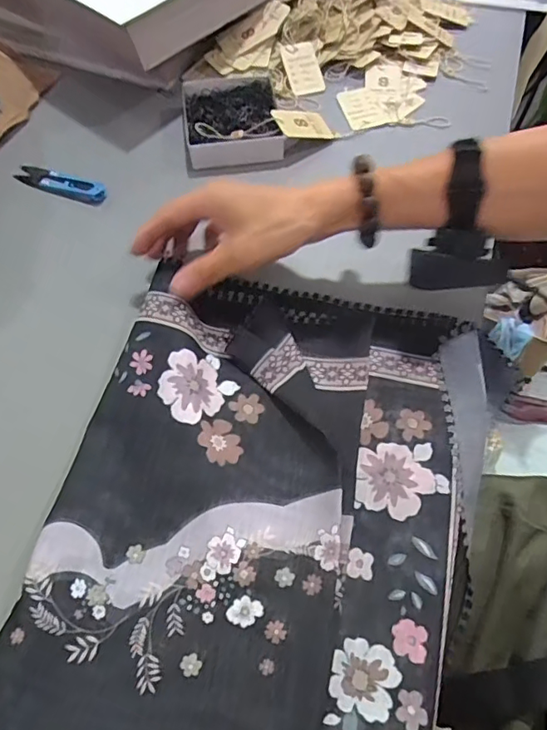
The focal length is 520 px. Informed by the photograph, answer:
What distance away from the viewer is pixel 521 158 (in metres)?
0.354

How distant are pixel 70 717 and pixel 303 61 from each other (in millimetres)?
641

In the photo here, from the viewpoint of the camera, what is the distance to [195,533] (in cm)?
35.4

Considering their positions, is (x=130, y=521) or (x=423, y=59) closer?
(x=130, y=521)

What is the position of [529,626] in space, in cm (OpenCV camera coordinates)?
(20.5, 20.9, 41.9)

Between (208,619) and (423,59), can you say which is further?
(423,59)

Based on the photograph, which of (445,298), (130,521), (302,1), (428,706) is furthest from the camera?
(302,1)

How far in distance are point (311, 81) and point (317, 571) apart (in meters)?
0.526

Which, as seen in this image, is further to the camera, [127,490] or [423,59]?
[423,59]

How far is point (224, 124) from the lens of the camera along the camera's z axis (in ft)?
1.821

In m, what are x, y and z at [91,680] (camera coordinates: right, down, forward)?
(-0.109, 0.189, 0.314)

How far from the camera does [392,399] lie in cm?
41.3

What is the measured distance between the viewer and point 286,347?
16.65 inches

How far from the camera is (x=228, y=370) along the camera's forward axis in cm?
42.4

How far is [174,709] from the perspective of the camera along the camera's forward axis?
0.309m

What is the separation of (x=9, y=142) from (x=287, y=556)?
1.668 ft

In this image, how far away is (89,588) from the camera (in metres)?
0.339

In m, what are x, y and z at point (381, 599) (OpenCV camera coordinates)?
(0.070, 0.152, 0.341)

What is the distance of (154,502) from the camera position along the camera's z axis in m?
0.366

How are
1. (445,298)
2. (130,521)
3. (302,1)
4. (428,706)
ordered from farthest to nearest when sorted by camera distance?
(302,1) → (445,298) → (130,521) → (428,706)

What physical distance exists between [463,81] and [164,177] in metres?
0.372

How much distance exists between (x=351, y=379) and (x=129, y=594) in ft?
0.719

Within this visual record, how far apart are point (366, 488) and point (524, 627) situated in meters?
0.186
